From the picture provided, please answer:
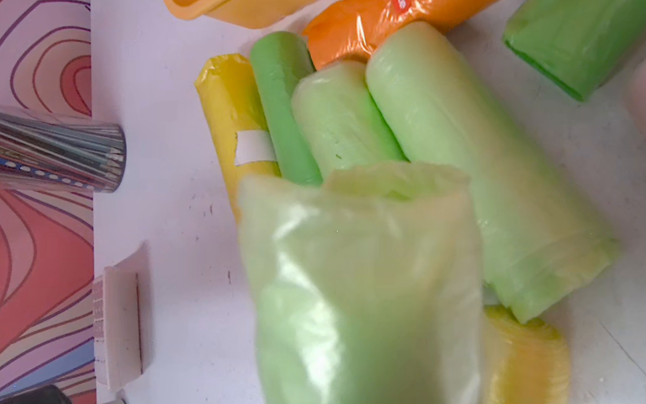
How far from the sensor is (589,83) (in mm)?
152

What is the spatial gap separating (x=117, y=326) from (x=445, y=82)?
17.15 inches

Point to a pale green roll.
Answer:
(360,324)

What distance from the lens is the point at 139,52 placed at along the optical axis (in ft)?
1.771

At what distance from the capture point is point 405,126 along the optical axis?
0.199 metres

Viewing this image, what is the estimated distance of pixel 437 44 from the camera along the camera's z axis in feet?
0.648

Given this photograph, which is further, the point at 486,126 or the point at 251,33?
the point at 251,33

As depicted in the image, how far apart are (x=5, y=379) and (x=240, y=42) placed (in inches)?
20.27

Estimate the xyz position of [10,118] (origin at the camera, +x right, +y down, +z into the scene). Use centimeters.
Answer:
(-32.9, -8.4, 49.1)

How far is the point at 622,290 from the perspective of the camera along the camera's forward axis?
0.166m

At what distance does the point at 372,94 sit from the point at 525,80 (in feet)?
0.258

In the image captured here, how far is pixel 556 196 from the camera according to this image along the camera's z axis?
6.10 inches

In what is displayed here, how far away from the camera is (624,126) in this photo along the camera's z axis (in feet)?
0.548

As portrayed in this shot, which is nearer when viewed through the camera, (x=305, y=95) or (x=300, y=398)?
(x=300, y=398)

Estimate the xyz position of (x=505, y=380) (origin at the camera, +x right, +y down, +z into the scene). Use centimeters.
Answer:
(7.6, 6.8, 16.4)

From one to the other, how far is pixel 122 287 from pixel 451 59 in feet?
1.433

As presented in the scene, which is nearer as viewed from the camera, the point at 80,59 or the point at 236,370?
the point at 236,370

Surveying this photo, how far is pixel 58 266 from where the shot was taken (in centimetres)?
64.5
